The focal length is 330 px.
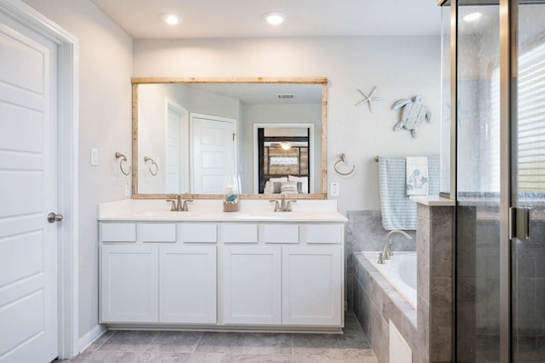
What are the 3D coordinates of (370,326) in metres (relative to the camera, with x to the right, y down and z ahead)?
(0.68, 1.00, 2.31)

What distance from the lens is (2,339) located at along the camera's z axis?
1.72 metres

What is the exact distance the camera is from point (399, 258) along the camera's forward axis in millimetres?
2695

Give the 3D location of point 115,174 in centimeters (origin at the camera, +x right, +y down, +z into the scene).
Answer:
(-124, -6, 265)

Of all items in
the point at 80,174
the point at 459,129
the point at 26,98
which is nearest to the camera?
the point at 459,129

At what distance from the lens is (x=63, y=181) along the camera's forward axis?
6.89ft

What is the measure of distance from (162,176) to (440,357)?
7.93 feet

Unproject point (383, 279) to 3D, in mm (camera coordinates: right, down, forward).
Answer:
(738, 644, 2198)

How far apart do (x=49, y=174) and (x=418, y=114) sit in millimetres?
2767

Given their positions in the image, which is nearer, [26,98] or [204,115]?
[26,98]

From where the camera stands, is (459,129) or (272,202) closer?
(459,129)

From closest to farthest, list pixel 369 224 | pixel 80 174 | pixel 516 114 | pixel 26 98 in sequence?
pixel 516 114 < pixel 26 98 < pixel 80 174 < pixel 369 224

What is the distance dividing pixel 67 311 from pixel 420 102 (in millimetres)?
3038

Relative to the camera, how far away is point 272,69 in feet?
9.37

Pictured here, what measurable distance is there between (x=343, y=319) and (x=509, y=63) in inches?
76.0

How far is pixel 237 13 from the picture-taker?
2.45 m

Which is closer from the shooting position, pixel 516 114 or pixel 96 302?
pixel 516 114

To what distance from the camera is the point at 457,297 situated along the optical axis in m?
1.35

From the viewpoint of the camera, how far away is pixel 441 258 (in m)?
1.39

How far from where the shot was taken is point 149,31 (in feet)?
9.06

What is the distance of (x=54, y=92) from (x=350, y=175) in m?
2.23

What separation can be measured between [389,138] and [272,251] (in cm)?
142

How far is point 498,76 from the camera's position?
109 centimetres
